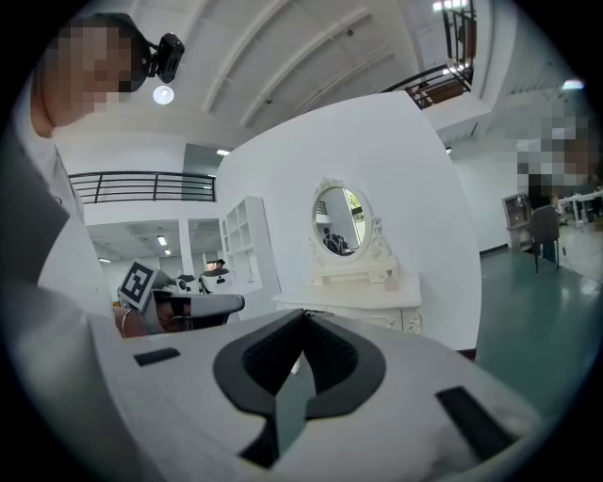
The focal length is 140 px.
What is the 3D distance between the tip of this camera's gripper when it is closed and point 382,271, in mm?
864

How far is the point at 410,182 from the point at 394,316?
2.661 feet

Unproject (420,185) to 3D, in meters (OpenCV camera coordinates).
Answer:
(0.754, -0.340, 0.716)

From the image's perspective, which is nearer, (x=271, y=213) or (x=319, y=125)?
(x=319, y=125)

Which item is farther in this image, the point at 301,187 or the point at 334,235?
the point at 301,187

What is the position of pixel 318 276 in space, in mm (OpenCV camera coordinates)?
(139, 302, 1133)

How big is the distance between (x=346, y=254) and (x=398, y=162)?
0.781 metres

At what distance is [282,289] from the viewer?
1724mm

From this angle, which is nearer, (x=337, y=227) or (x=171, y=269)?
(x=337, y=227)

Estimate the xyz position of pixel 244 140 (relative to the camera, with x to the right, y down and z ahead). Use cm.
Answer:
(-195.3, -336.4, 407.9)

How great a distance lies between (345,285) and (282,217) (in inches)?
40.45

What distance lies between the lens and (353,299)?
2.296 ft

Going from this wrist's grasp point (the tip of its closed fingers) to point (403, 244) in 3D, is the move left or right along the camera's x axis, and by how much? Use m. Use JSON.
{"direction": "right", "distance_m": 0.684}

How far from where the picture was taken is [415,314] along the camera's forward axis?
464 mm

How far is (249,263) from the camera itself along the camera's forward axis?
214.6 cm

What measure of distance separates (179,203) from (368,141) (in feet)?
12.637

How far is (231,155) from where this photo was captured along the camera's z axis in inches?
102.56

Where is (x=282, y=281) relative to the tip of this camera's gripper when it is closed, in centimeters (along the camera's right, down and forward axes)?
(-23.7, 46.4, 160.4)

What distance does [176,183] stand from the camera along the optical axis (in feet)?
9.296

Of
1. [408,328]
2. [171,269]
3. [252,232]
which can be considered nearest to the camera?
[408,328]

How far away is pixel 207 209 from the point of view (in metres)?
3.166

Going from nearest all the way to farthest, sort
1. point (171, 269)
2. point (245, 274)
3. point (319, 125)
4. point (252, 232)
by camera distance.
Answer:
1. point (319, 125)
2. point (252, 232)
3. point (245, 274)
4. point (171, 269)

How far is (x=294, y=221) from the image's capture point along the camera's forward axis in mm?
1489

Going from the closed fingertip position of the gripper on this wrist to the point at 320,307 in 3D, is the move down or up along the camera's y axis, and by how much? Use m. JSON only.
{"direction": "down", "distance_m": 0.340}

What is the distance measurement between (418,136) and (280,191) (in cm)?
140.0

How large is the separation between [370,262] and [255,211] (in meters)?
1.444

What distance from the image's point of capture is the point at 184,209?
2756 millimetres
